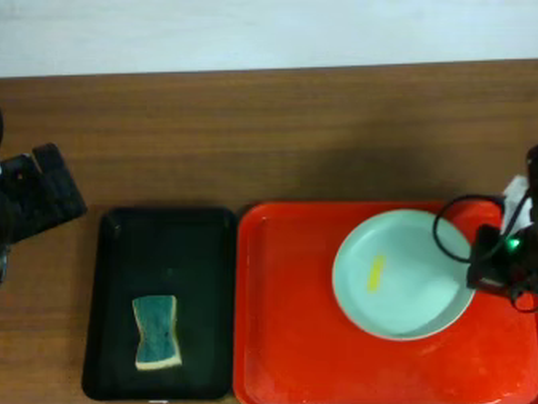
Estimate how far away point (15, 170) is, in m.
0.610
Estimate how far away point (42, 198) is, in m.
0.618
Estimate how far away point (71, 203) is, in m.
0.641
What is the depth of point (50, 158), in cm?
63.7
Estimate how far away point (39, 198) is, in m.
0.617
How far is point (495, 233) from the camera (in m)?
0.839
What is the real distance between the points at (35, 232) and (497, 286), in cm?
50.1
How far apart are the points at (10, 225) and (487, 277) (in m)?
0.504
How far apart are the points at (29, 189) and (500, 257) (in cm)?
50.3
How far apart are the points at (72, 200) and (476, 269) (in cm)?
44.0
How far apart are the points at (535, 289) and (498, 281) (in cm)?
4.7
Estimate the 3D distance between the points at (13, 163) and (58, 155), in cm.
4.2
